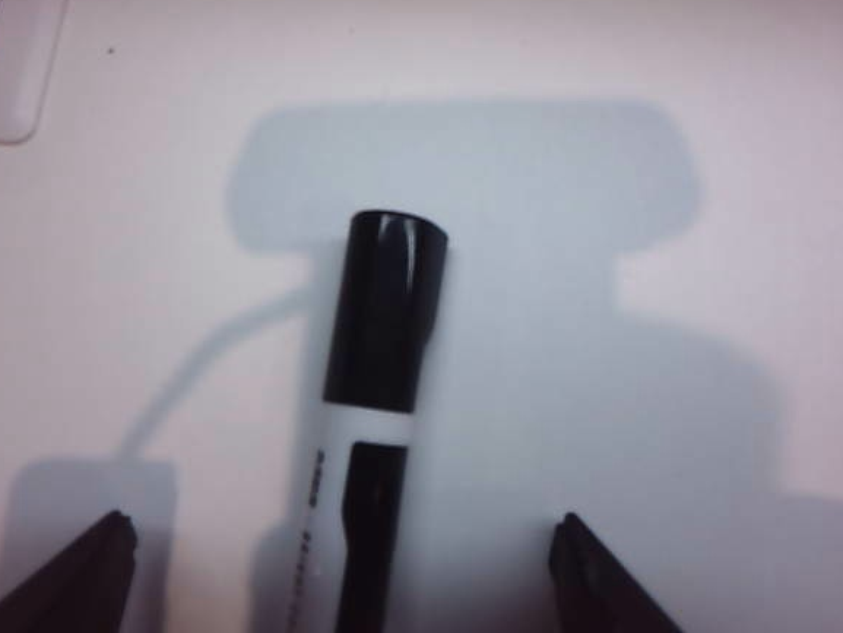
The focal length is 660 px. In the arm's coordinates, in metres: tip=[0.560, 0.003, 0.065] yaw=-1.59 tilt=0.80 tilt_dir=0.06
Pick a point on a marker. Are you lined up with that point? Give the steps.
Marker: at (374, 414)
Spot straight below the gripper: (350, 536)
Error right in the image ~ 0.003 m
Error up in the image ~ 0.017 m
Image right, in the arm's axes = (cos(yaw), sin(yaw)) = (cos(-1.59), sin(-1.59)) = (-0.019, -1.000)
Image up, in the arm's axes = (-sin(yaw), cos(yaw)) = (1.000, -0.019)
Move = error right * image right + error up * image up = 0.003 * (-0.019, -1.000) + 0.017 * (1.000, -0.019) = (0.017, -0.003) m
New position = tip + move = (0.560, 0.003) + (0.017, -0.003) = (0.577, 0.000) m
Length of the move = sqrt(0.017**2 + (-0.003)**2) = 0.017 m
Lined up (within 0.02 m)? 0.017 < 0.02, so yes
